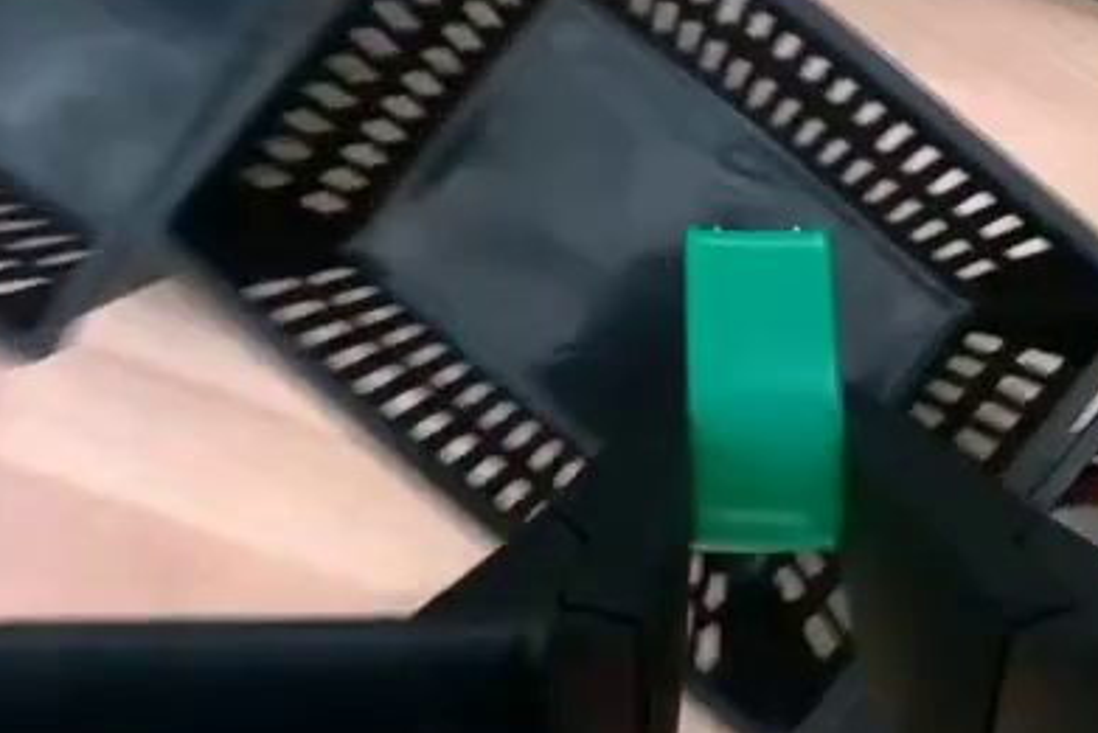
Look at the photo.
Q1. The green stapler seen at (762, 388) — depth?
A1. 0.10 m

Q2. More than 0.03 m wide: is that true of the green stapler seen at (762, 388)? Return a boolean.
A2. false

